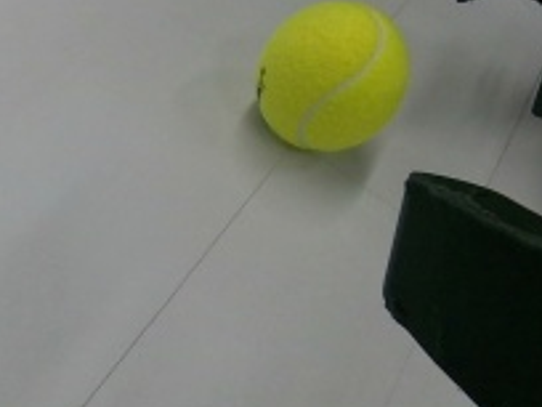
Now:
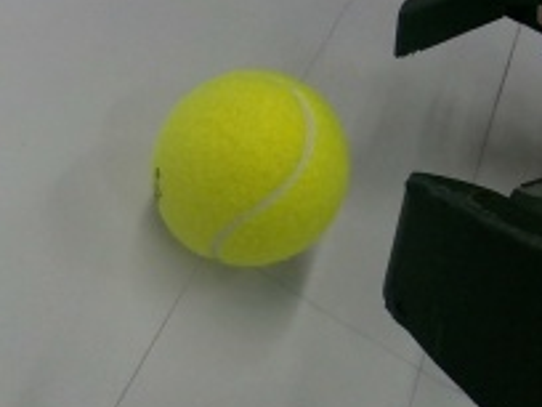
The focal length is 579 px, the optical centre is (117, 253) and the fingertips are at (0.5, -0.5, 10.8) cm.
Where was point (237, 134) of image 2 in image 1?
[327, 35]
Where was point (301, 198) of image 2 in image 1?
[372, 83]
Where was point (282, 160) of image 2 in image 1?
[360, 53]
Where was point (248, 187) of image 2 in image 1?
[333, 72]
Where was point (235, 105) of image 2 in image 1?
[327, 16]
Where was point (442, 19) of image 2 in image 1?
out of view
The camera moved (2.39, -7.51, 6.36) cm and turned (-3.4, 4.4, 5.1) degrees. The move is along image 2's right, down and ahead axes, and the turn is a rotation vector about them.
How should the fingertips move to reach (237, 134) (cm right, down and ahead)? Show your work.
Same point in image 1: (327, 35)
Lens distortion: small
With the camera's turn undone = (327, 35) rotated by (3.4, -4.4, -5.1) degrees = (261, -16)
Disparity in y = -16 - 134 = -150 px
Pixels from centre = -16 - 253 = -269 px
Depth = (focal length × move down - pixels from centre × move ahead) / disparity = (579 × (-7.51) - (-269) × 6.36) / (-150) = (-4348.29 - (-1710.84)) / (-150) = -2637.45 / (-150) = 17.6 cm
Right of the camera = (x - centre x) × depth / focal length = (237 - 117) × 17.6 / 579 = 3.6 cm
Down from the camera = (y - centre y) × depth / focal length = (134 - 253) × 17.6 / 579 = -3.6 cm
Offset = (right, down, depth) - fingertips = (3.6, -3.6, 17.6) - (0.5, -0.5, 10.8) = (3.1, -3.1, 6.8) cm
Is that point where the fingertips would close? no
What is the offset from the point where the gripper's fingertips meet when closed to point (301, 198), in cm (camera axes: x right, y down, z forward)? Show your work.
Same point in image 1: (372, 83)
Lens distortion: small
With the camera's turn undone = (372, 83) rotated by (3.4, -4.4, -5.1) degrees = (308, 31)
Disparity in y = 31 - 198 = -167 px
Pixels from centre = 31 - 253 = -222 px
Depth = (focal length × move down - pixels from centre × move ahead) / disparity = (579 × (-7.51) - (-222) × 6.36) / (-167) = (-4348.29 - (-1411.92)) / (-167) = -2936.37 / (-167) = 17.6 cm
Right of the camera = (x - centre x) × depth / focal length = (301 - 117) × 17.6 / 579 = 5.6 cm
Down from the camera = (y - centre y) × depth / focal length = (198 - 253) × 17.6 / 579 = -1.7 cm
Offset = (right, down, depth) - fingertips = (5.6, -1.7, 17.6) - (0.5, -0.5, 10.8) = (5.1, -1.2, 6.8) cm
Is that point where the fingertips would close? no
